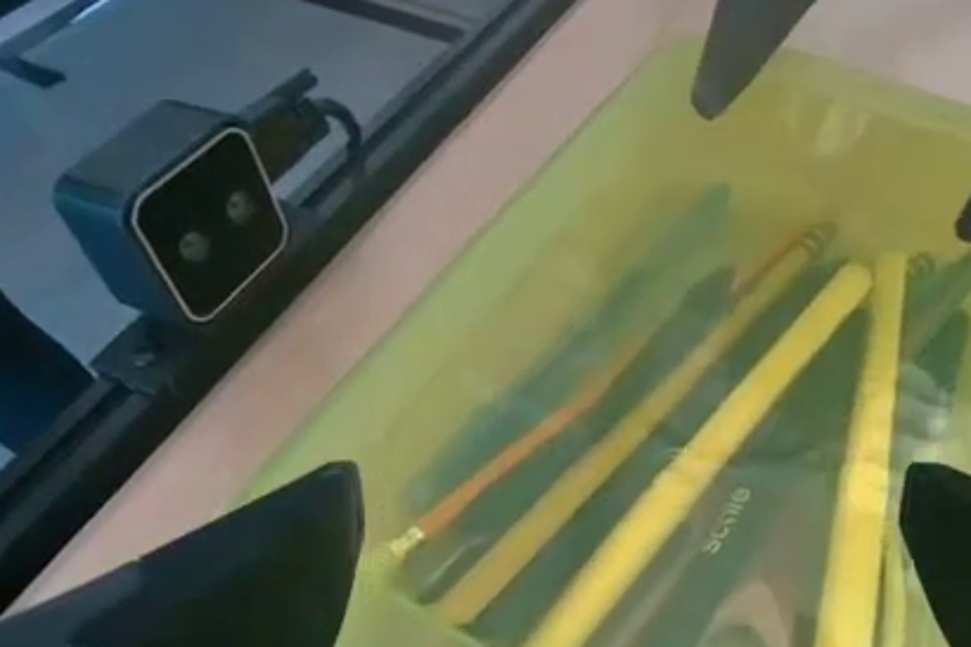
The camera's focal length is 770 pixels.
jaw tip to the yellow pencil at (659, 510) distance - 3.1 in
